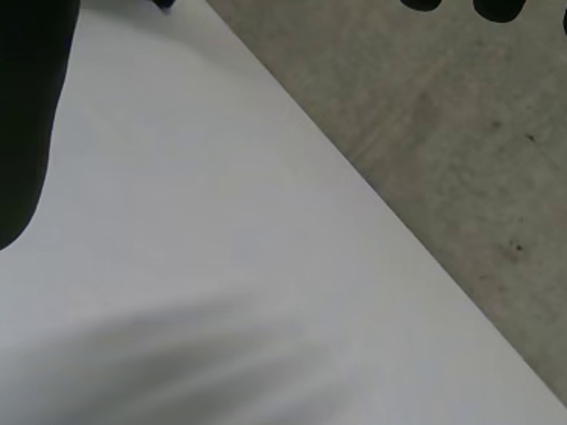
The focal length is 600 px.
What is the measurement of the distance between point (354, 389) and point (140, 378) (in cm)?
14.9

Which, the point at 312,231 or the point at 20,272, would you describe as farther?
the point at 312,231

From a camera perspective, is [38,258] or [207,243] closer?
[38,258]

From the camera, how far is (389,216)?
66.7 cm

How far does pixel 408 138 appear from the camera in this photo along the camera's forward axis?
2.274ft

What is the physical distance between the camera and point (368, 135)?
0.72 meters

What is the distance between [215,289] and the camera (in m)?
0.34

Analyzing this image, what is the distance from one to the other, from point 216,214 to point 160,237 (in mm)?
69

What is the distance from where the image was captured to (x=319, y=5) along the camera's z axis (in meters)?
0.75

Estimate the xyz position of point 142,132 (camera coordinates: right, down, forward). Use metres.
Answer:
(-0.098, -0.056, 0.423)

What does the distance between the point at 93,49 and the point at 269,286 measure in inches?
9.27

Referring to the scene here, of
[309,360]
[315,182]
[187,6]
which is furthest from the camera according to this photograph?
[187,6]

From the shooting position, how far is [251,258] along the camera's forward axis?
39.3 centimetres

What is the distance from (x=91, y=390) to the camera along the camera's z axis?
239mm

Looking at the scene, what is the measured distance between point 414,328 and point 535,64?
12.89 inches

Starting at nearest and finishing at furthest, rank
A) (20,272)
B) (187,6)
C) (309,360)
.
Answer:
(20,272)
(309,360)
(187,6)

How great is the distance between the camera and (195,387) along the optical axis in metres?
0.28

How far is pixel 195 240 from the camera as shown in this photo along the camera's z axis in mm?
367

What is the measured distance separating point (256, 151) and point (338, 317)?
192 millimetres

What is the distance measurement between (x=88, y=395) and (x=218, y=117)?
33.9 centimetres

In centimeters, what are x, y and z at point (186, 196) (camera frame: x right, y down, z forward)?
(-6.3, -1.1, 39.8)

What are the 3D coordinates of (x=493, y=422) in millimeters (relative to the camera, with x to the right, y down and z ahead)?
(160, 161, 451)

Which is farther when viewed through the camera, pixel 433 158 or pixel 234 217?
pixel 433 158
